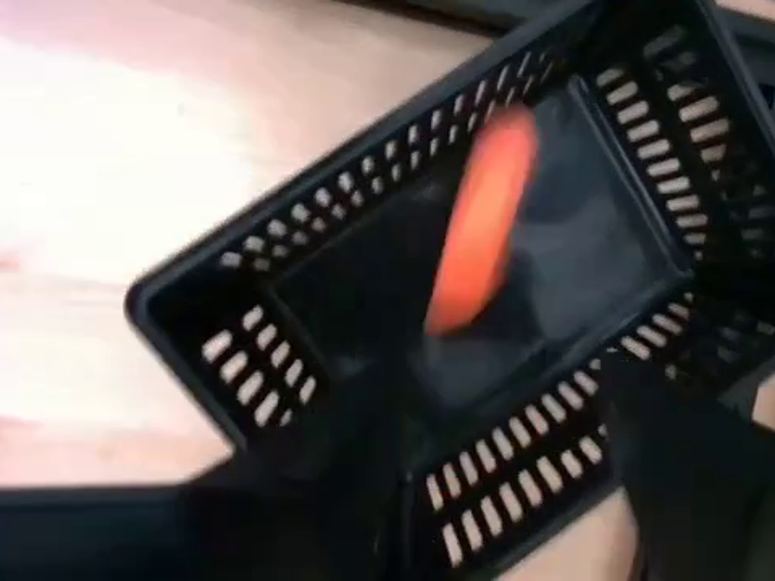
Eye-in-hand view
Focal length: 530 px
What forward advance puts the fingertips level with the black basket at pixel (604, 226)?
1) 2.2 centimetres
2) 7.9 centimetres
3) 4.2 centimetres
2

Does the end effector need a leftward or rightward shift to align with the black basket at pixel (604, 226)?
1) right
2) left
1

